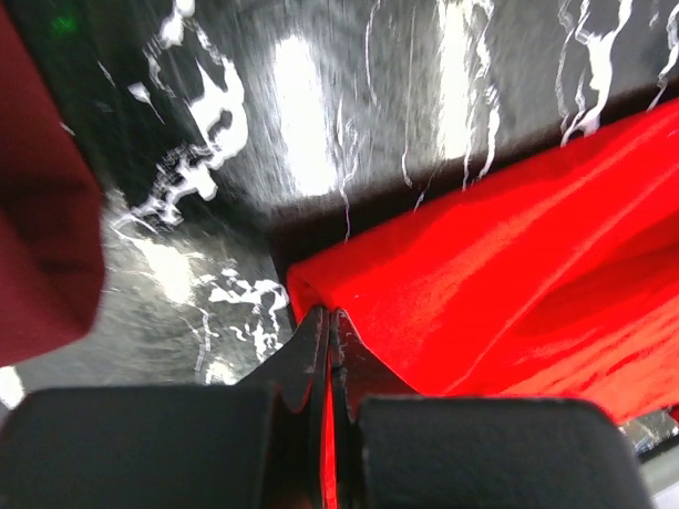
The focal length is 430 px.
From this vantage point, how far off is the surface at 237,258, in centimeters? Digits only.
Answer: 15.9
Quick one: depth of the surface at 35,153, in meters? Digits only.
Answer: 0.111
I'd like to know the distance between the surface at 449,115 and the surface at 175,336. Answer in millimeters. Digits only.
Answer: 134
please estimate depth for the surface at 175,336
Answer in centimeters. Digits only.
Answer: 16.6
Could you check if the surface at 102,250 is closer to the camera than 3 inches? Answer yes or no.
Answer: no
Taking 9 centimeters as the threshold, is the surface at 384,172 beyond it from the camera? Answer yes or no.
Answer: yes
